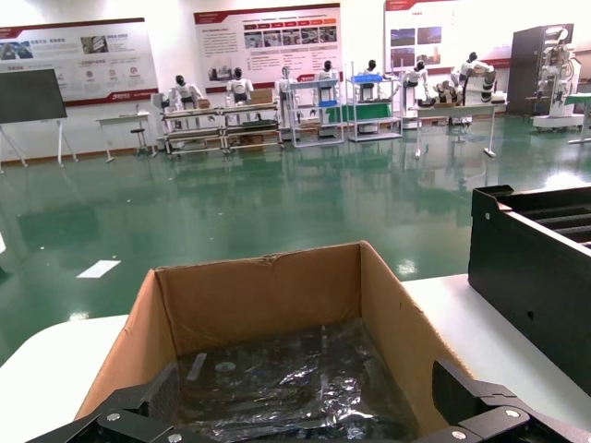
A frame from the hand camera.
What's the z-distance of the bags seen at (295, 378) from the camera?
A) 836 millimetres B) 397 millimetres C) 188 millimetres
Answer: B
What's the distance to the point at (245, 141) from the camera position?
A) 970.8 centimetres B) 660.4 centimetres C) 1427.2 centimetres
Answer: B
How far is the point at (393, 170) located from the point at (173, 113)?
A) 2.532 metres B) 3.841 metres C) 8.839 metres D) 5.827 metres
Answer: B
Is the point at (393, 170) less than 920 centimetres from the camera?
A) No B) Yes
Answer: B
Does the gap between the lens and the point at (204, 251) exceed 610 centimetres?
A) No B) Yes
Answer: A
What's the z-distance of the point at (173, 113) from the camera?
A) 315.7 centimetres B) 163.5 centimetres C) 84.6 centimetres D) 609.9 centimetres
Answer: D
